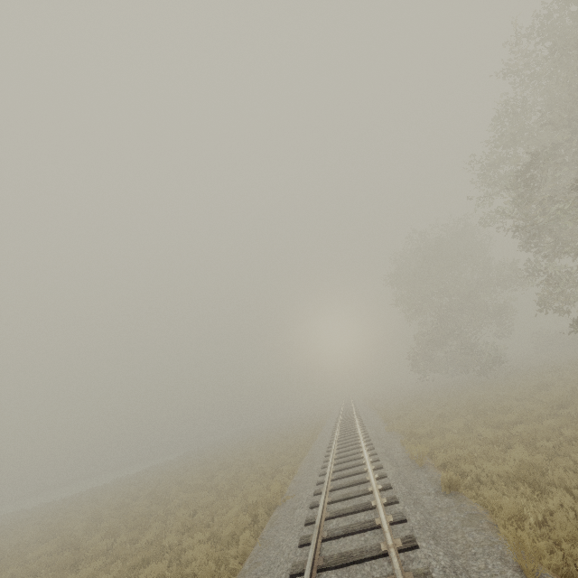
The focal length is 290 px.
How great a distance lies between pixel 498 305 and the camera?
94.0 ft

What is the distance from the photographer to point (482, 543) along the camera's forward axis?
520 cm

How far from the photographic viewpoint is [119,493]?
23.2 meters

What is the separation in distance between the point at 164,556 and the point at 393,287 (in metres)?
34.1

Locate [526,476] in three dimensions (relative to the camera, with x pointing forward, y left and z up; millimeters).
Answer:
(7129, -5848, -4623)

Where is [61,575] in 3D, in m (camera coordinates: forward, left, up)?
(10.05, 7.90, -9.98)

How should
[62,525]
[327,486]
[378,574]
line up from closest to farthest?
[378,574] → [327,486] → [62,525]

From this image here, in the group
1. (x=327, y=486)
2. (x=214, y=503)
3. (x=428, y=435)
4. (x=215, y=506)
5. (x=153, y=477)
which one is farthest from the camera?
(x=153, y=477)

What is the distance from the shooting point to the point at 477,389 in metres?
25.4

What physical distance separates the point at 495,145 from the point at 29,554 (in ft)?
106

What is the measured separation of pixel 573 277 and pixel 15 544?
34604 millimetres

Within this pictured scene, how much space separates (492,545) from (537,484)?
3.07 metres

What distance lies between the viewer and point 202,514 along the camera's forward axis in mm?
12711

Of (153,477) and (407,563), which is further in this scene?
(153,477)

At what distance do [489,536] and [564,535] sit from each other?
1.18 metres

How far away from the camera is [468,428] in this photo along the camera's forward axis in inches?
546

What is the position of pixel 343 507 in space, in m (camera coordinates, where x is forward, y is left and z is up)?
(8.02, -1.52, -6.05)

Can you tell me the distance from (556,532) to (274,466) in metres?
15.1

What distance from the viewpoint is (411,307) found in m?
30.8

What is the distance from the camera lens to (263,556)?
6.91m

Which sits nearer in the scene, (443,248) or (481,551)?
(481,551)

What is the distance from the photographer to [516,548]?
14.1 ft

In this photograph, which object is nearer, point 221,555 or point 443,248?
point 221,555
